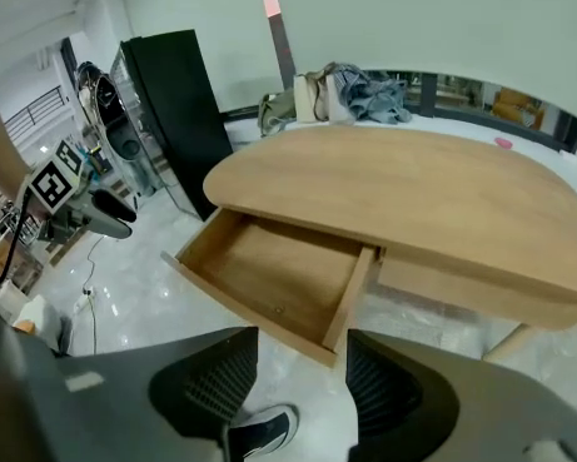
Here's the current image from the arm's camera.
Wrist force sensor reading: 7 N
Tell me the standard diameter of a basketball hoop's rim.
A standard basketball rim is 18 inches, or about 46 centimetres, in diameter.

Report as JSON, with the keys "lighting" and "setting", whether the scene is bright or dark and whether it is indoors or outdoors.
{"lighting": "bright", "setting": "indoors"}

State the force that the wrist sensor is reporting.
The wrist sensor is reporting a force of 7 N.

How far from the camera would you say the point at (132, 294) is, in inches?
33.4 in

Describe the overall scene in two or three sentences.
A light wooden desk with a rounded end stands in an indoor room with a pale, shiny floor. Dark gripper fingers reach in from the bottom edge, and another device with a black-and-white square marker is visible on the left. A tall black cabinet-like object and a pile of fabric items are in the background.

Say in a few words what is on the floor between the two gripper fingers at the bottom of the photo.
A dark shoe with a white sole.

